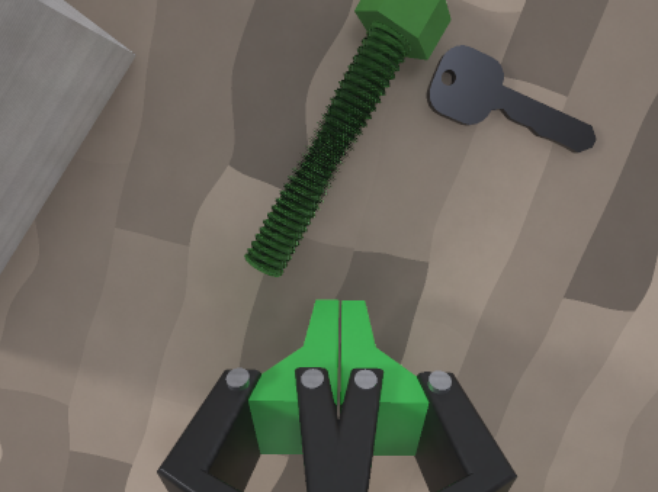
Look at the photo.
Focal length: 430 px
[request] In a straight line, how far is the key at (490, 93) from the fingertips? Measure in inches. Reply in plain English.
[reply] The key at (490, 93) sits 3.0 in from the gripper's fingertips.
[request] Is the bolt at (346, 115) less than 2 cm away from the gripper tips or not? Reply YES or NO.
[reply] NO
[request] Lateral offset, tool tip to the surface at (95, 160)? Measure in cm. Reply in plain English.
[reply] The off-center distance of the surface at (95, 160) from the gripper centerline is 6.8 cm left.
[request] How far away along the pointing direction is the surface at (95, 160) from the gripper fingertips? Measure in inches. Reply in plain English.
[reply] The gripper's remaining advance to be level with the surface at (95, 160) is 1.3 in.
